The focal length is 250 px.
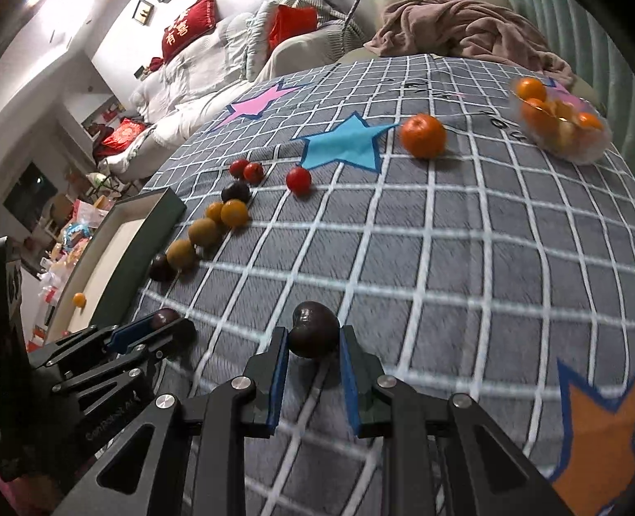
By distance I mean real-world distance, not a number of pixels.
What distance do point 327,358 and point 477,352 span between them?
0.251 ft

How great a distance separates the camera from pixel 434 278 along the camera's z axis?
0.419 feet

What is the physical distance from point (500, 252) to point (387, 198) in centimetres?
8.6

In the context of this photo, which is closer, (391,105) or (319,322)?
(319,322)

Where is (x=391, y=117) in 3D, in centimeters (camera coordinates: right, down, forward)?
(8.2, -15.4, 23.8)

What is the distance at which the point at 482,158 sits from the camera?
0.541 feet

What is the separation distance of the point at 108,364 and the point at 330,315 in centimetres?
12.3

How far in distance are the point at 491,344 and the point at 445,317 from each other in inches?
1.14

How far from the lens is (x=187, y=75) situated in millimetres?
1450

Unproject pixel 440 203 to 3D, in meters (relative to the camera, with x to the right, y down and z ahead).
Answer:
(0.083, -0.038, 0.154)

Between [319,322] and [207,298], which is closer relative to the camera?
[319,322]

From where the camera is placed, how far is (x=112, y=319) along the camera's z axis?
0.616 ft

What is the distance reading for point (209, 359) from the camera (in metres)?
0.14

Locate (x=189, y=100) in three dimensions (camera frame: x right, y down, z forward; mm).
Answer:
(-1008, -1284, 1549)

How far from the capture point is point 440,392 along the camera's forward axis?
9.5 centimetres

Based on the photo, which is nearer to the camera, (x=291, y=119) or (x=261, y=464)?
(x=261, y=464)

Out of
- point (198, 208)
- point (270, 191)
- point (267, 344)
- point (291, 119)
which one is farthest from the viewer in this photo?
point (291, 119)

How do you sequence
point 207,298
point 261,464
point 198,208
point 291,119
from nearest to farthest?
point 261,464, point 207,298, point 198,208, point 291,119

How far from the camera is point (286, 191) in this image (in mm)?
215

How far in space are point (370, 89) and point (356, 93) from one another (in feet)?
0.08

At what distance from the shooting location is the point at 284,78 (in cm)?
50.5

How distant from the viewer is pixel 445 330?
4.35 inches

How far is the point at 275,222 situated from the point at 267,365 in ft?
0.43
